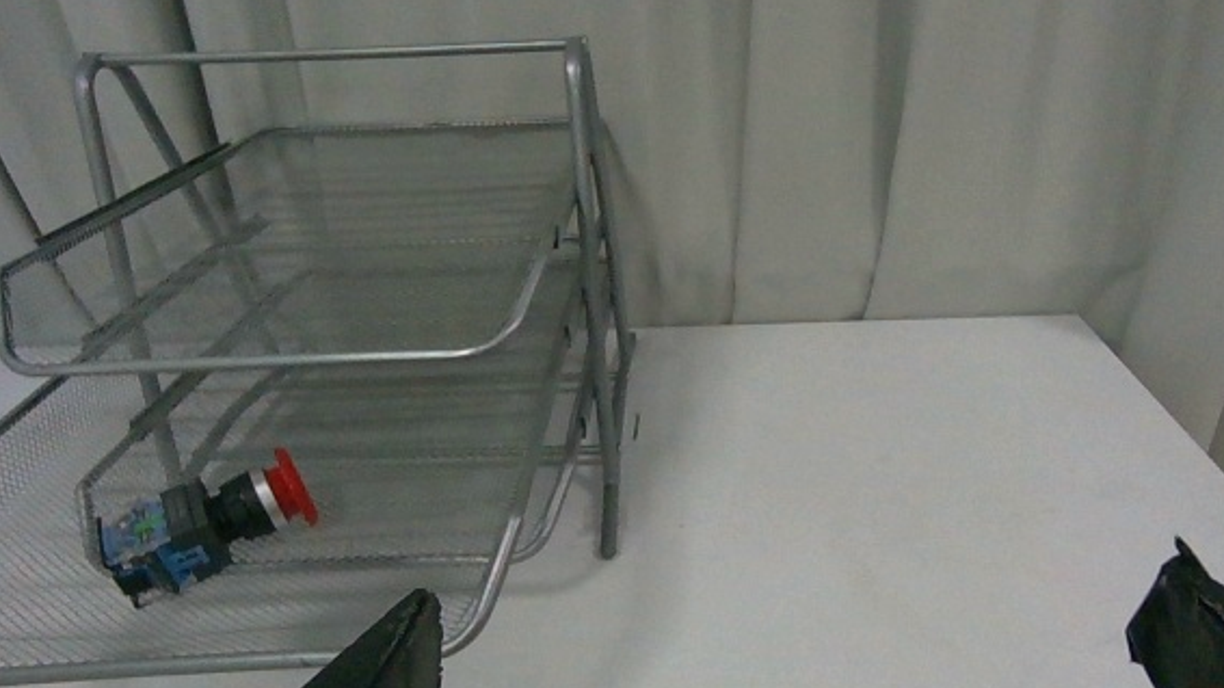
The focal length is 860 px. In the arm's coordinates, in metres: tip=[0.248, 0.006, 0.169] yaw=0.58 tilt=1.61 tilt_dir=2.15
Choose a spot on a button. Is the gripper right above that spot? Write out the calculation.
Button: pixel (204, 522)
Spot straight below the gripper: below the picture
Error right in the picture ≈ -0.219 m
Error up in the picture ≈ 0.217 m
Picture right, in the arm's axes = (cos(yaw), sin(yaw)) = (cos(0.58), sin(0.58)) = (0.836, 0.548)
Picture up, in the arm's axes = (-sin(yaw), cos(yaw)) = (-0.548, 0.836)
Move = error right · picture right + error up · picture up = -0.219 · (0.836, 0.548) + 0.217 · (-0.548, 0.836) = (-0.302, 0.061) m
Target = tip + move = (0.248, 0.006) + (-0.302, 0.061) = (-0.054, 0.067) m
Length of the move = √((-0.302)² + 0.061²) = 0.308 m
Lined up (within 0.02 m)? 0.308 ≥ 0.02, so no
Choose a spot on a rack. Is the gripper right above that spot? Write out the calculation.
Rack: pixel (587, 303)
Spot straight below the gripper: below the picture
Error right in the picture ≈ -0.072 m
Error up in the picture ≈ 0.386 m
Picture right, in the arm's axes = (cos(yaw), sin(yaw)) = (cos(0.58), sin(0.58)) = (0.836, 0.548)
Picture up, in the arm's axes = (-sin(yaw), cos(yaw)) = (-0.548, 0.836)
Move = error right · picture right + error up · picture up = -0.072 · (0.836, 0.548) + 0.386 · (-0.548, 0.836) = (-0.272, 0.283) m
Target = tip + move = (0.248, 0.006) + (-0.272, 0.283) = (-0.024, 0.289) m
Length of the move = √((-0.272)² + 0.283²) = 0.393 m
Lined up (within 0.02 m)? 0.393 ≥ 0.02, so no
